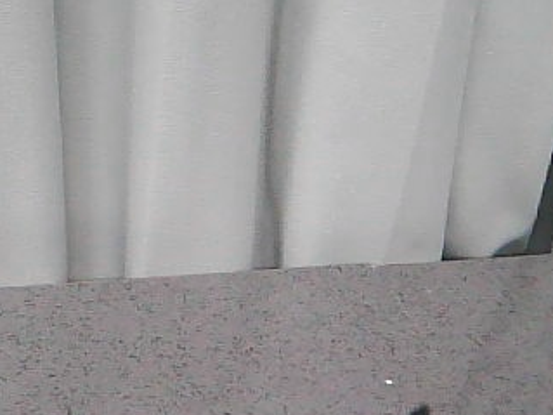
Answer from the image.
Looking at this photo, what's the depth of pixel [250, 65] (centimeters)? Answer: Roughly 53.1 centimeters from the viewpoint.
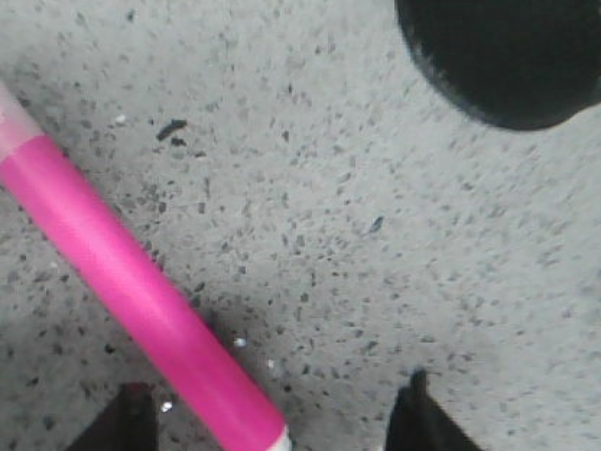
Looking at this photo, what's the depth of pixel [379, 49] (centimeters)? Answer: Roughly 22.3 centimeters from the viewpoint.
